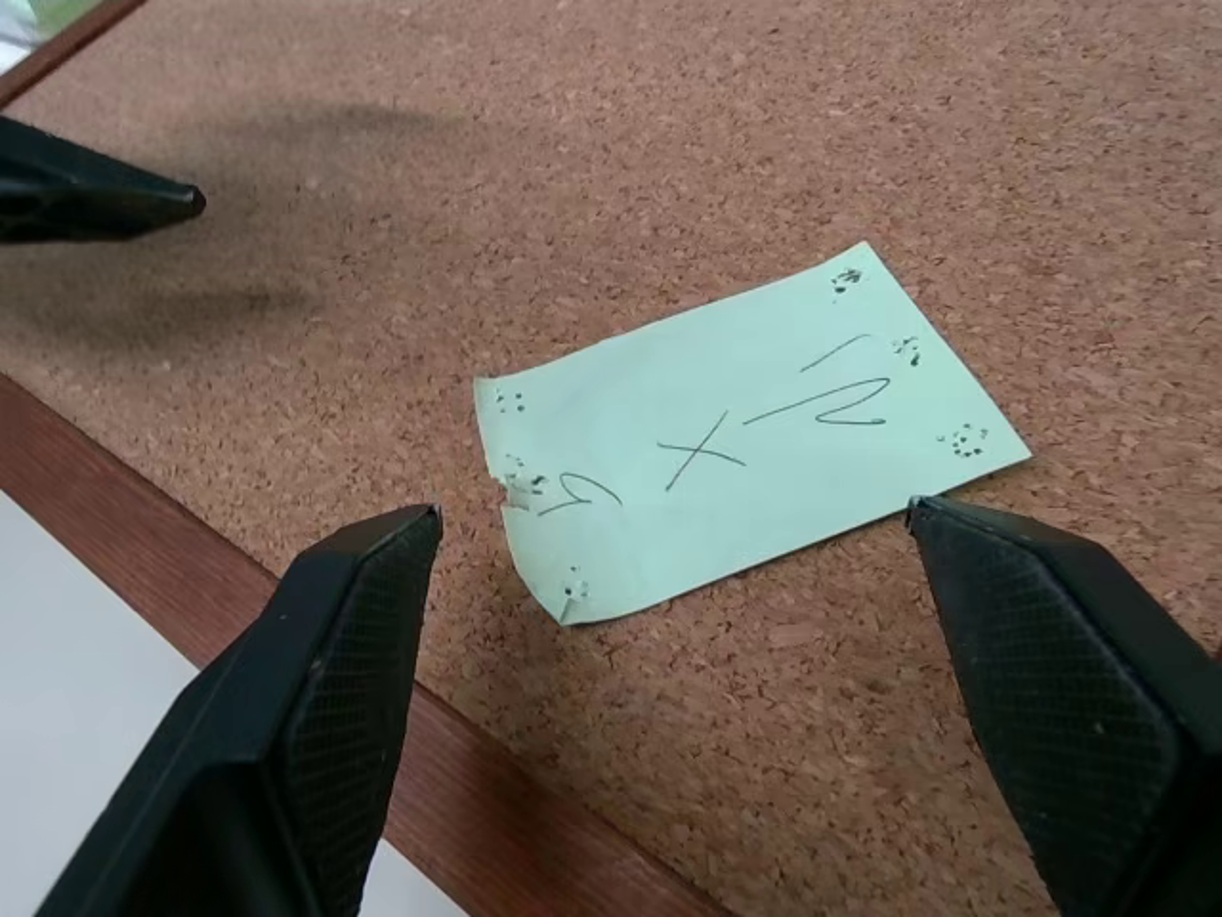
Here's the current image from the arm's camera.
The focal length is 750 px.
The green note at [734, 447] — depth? 11.9 centimeters
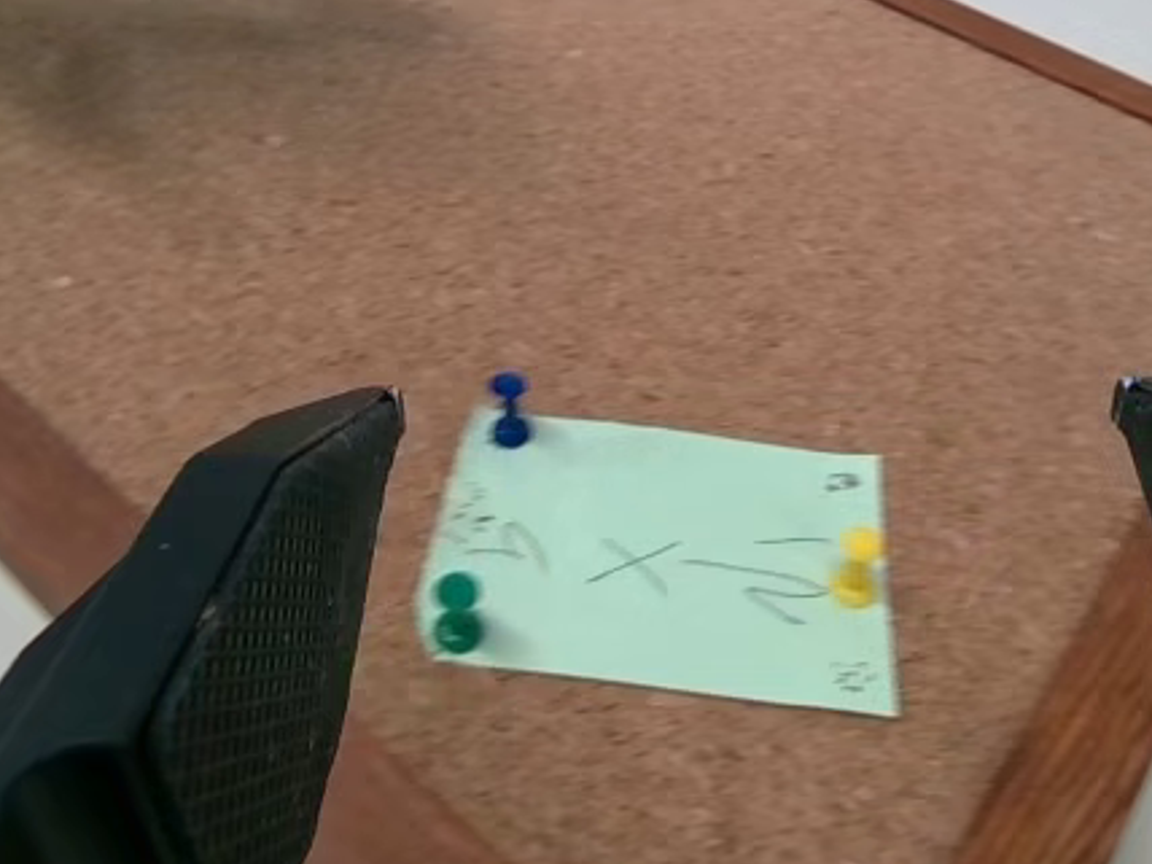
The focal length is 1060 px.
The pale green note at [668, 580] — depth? 17.3 centimeters
